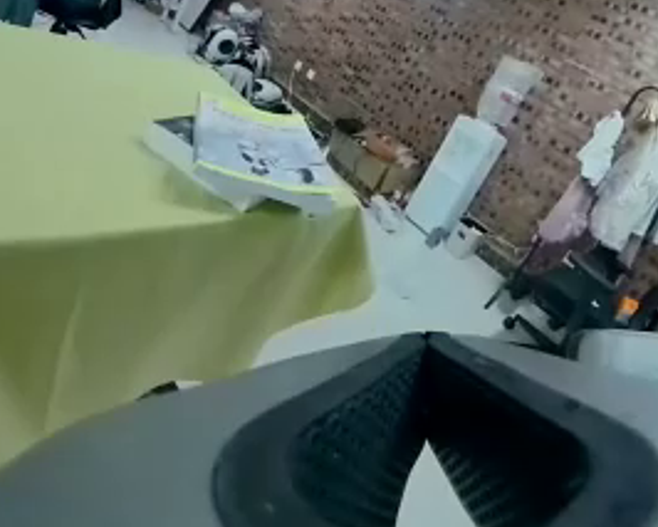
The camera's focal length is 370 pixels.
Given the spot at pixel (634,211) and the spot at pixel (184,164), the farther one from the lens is the spot at pixel (634,211).
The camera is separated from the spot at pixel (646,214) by 136.8 centimetres.
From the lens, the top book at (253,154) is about 50.0 centimetres away.
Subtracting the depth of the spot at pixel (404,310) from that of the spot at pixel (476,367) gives -165.5 centimetres.
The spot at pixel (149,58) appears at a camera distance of 75.8 centimetres.
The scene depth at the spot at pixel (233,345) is 71.4 centimetres.
